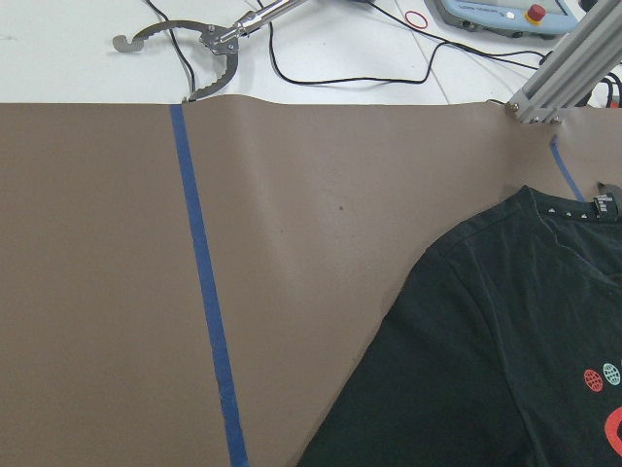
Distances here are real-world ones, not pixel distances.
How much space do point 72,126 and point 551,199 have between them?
441 millimetres

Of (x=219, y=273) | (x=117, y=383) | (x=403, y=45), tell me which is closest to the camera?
(x=117, y=383)

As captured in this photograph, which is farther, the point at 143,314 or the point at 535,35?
the point at 535,35

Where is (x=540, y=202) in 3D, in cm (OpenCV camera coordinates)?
(22.8, -3.3, 44.9)

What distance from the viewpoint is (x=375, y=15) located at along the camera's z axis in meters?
0.730

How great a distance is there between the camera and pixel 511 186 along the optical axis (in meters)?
0.455

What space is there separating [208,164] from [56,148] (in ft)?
0.358

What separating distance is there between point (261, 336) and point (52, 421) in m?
0.129

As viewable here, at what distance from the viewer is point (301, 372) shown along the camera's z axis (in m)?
0.303

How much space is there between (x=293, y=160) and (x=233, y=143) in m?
0.053

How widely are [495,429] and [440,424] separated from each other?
0.138ft

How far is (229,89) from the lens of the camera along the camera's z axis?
555 millimetres

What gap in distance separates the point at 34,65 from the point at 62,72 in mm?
29

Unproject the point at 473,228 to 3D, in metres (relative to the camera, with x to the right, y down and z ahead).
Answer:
(0.146, -0.007, 0.407)

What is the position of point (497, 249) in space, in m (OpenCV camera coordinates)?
(0.165, 0.012, 0.402)

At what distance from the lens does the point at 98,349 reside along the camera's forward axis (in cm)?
27.4

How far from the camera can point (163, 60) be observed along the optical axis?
0.543 m

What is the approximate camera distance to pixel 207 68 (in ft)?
1.827

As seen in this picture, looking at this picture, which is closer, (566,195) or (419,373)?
(419,373)

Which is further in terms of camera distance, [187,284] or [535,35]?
[535,35]

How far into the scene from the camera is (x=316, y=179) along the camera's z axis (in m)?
0.387

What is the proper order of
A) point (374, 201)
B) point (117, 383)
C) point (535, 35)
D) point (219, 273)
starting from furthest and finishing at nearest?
1. point (535, 35)
2. point (374, 201)
3. point (219, 273)
4. point (117, 383)

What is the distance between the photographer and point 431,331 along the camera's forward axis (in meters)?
0.340
